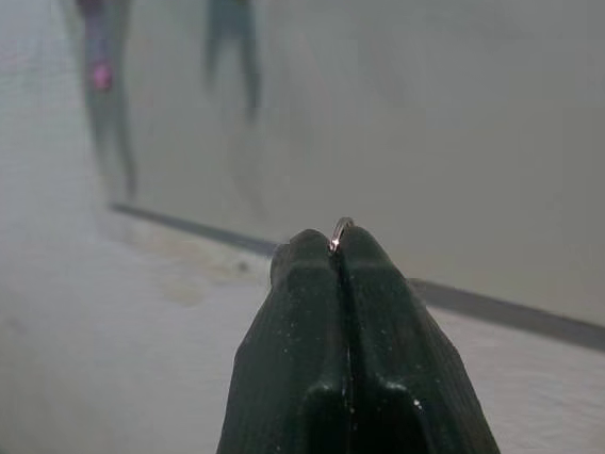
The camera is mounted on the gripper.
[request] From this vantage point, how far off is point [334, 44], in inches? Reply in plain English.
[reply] Approximately 5.5 in.
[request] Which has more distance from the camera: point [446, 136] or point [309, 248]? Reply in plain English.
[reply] My answer is point [446, 136].
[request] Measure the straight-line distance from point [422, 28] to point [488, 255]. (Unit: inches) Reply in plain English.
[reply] Straight line: 2.9 in.
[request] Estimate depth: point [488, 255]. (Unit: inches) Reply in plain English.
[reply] Its depth is about 5.5 in.
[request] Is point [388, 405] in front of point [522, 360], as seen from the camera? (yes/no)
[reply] yes
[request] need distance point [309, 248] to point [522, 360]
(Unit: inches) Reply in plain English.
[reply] I get 4.3 in.
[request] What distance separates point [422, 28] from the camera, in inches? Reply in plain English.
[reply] About 4.9 in.
